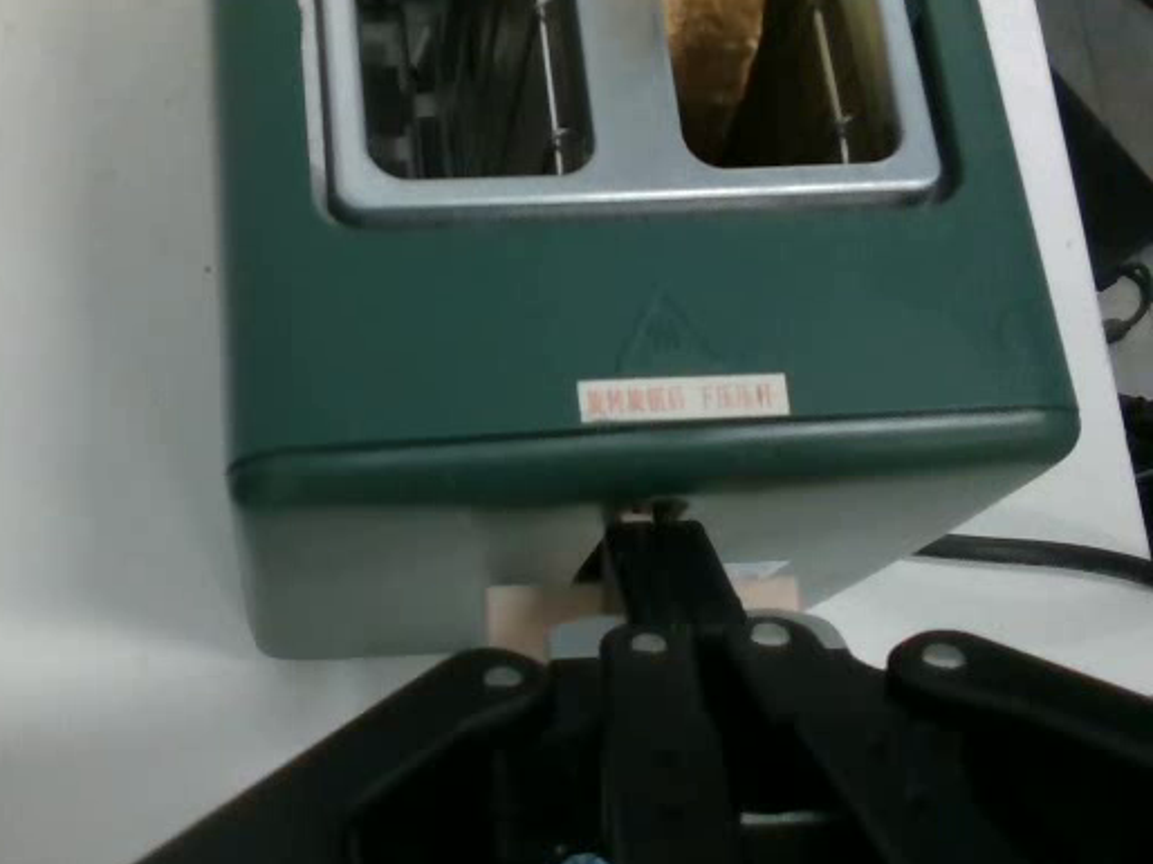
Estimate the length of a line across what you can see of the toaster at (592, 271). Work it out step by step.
Real size ≈ 12.0 cm
Opposite edges: (223, 283), (1040, 258)
Apparent size = √((1040 − 223)² + (283 − 258)²) = 817 px
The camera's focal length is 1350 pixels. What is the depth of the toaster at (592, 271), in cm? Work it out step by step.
Depth = focal length × real size ÷ apparent size = 1350 × 12.0 ÷ 817 = 19.8 cm
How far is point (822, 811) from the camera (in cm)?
12.1
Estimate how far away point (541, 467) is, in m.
0.186
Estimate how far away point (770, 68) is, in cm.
24.8
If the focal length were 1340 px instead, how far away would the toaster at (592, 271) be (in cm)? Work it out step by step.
Depth = focal length × real size ÷ apparent size = 1340 × 12.0 ÷ 817 = 19.7 cm
